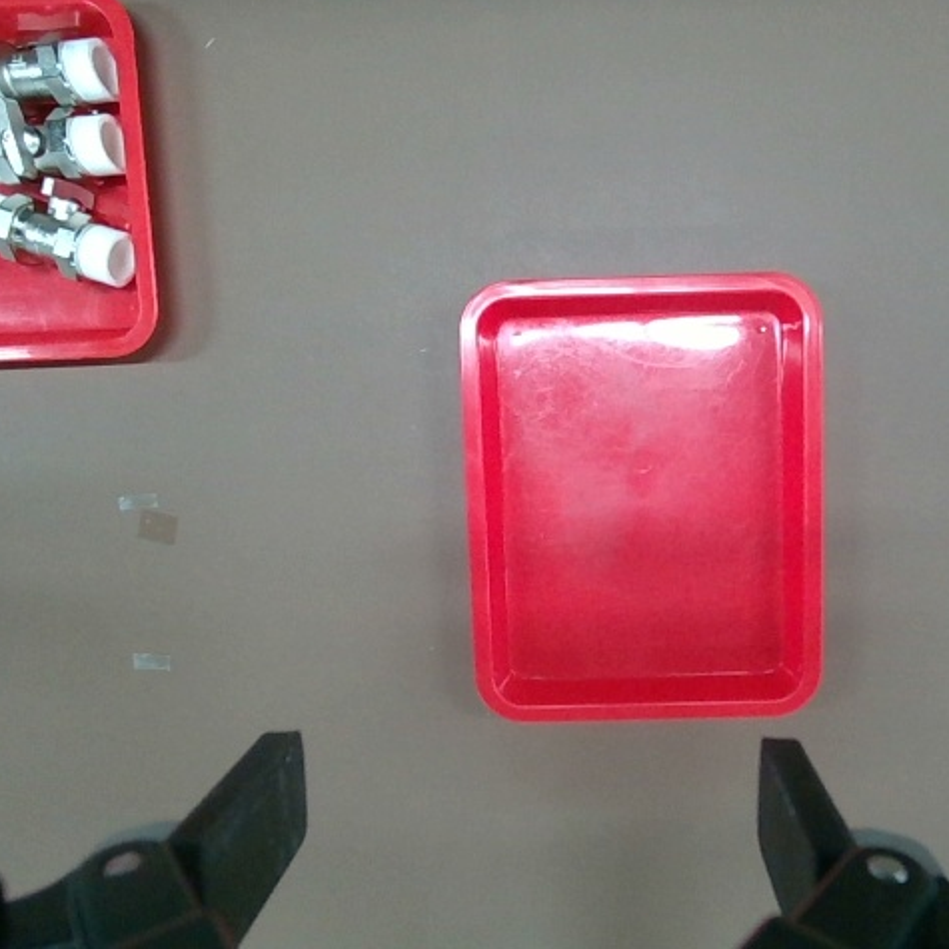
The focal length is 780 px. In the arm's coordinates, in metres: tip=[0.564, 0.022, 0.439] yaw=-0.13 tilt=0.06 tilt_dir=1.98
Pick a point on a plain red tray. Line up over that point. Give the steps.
Plain red tray: at (646, 410)
Where the gripper would land: (588, 511)
Error right in the picture ~ 0.045 m
Error up in the picture ~ 0.078 m
Picture right, in the arm's axes = (cos(yaw), sin(yaw)) = (cos(-0.13), sin(-0.13)) = (0.992, -0.130)
Picture up, in the arm's axes = (-sin(yaw), cos(yaw)) = (0.130, 0.992)
Move = error right * picture right + error up * picture up = 0.045 * (0.992, -0.130) + 0.078 * (0.130, 0.992) = (0.055, 0.072) m
Target = tip + move = (0.564, 0.022) + (0.055, 0.072) = (0.619, 0.094) m
Length of the move = sqrt(0.055**2 + 0.072**2) = 0.091 m
Lined up before moving (within 0.02 m)? 0.091 >= 0.02, so no
